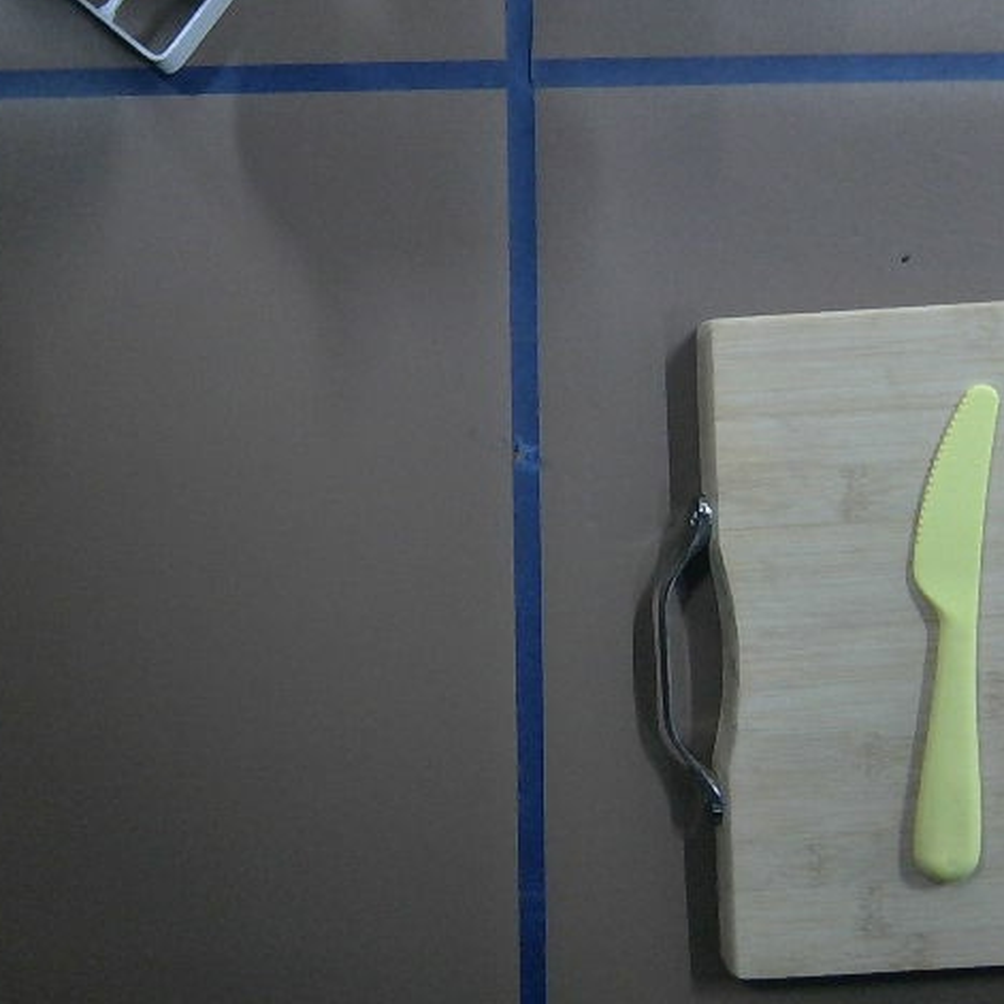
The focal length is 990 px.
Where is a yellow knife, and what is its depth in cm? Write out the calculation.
Location: (953, 629)
Endpoints: (939, 881), (958, 406)
Apparent span = √((958 − 939)² + (881 − 406)²) = 475 px
Physical span ≈ 16.4 cm
Distance from the camera = focal length × physical span / apparent span = 990 × 16.4 / 475 = 34.2 cm
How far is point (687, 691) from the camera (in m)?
0.354
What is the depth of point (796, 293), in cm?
34.9
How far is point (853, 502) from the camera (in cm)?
33.7
